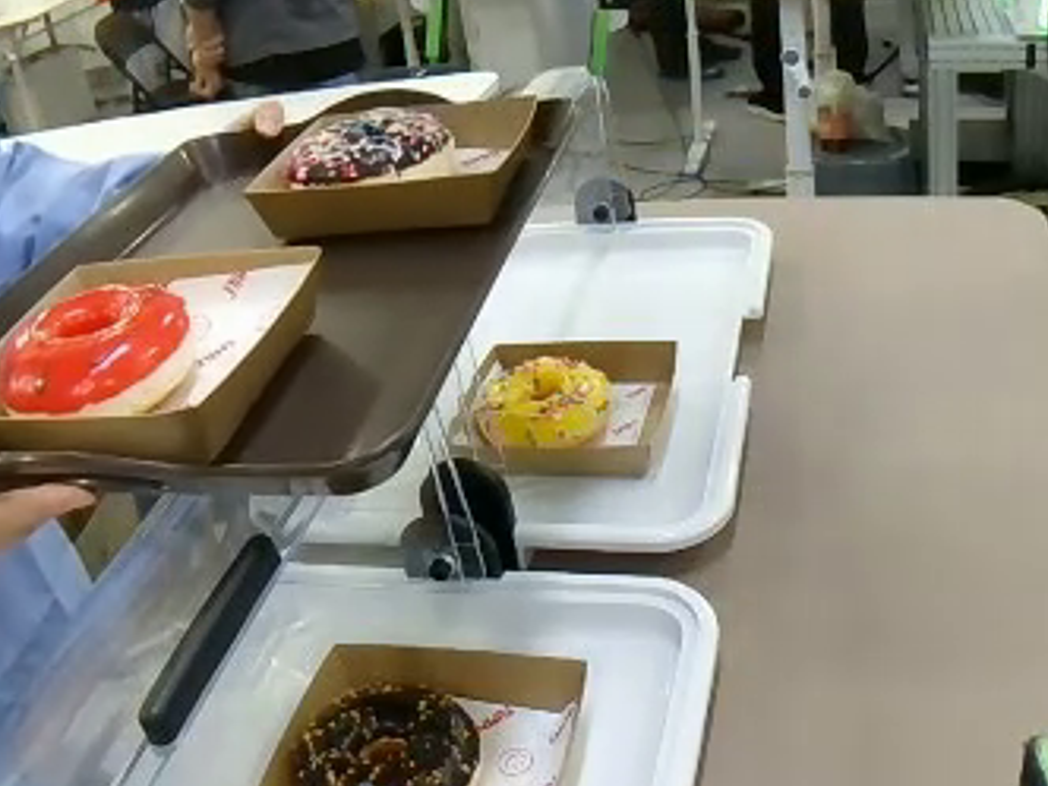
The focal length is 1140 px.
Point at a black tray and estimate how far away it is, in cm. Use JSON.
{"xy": [336, 424], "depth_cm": 44.1}
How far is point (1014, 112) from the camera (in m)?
2.933
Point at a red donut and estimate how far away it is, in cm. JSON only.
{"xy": [105, 348], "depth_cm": 43.7}
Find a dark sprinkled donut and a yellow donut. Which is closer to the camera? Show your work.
Dark sprinkled donut: pixel (405, 740), depth ~ 54.0 cm
Yellow donut: pixel (553, 402), depth ~ 76.8 cm
Comparison: 54.0 < 76.8
Closer: dark sprinkled donut
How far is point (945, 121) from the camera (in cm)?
224.5
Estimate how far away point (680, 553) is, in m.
0.680
